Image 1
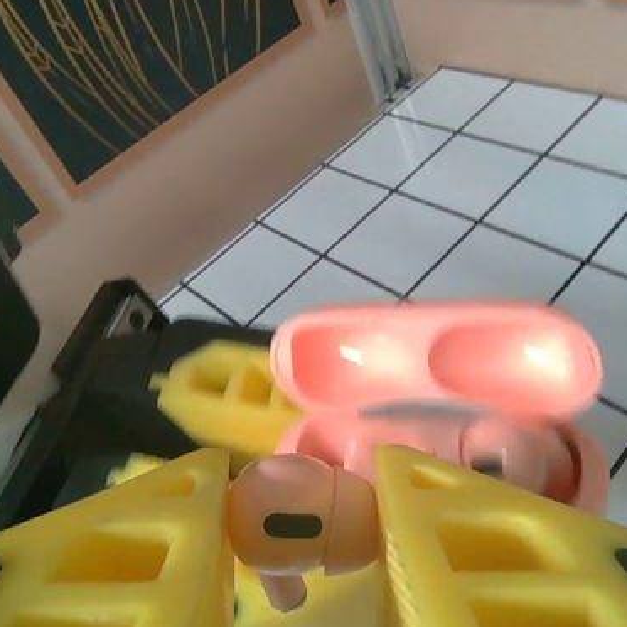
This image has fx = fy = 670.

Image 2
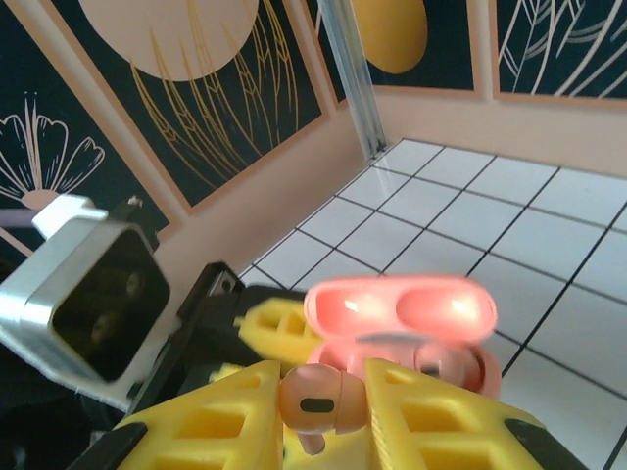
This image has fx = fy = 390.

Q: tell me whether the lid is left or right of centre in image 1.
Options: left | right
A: right
